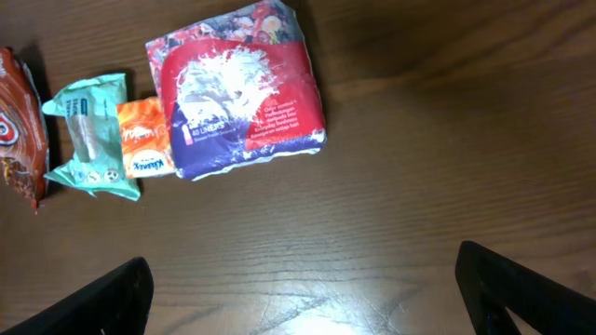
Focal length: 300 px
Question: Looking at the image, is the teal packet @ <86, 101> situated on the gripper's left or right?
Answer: Left, judging by the image.

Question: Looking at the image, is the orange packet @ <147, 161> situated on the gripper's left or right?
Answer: Left, judging by the image.

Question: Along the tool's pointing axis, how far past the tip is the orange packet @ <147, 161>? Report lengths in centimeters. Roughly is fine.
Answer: 18 cm more.

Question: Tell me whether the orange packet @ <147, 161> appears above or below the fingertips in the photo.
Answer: In the photo, the orange packet @ <147, 161> is above the fingertips.

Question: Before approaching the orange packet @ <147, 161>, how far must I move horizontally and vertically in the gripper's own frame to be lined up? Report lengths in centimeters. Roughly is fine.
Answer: You'd move 13 cm left and 4 cm down.

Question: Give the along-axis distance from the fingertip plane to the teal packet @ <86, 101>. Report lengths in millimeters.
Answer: I'd say 205 mm.

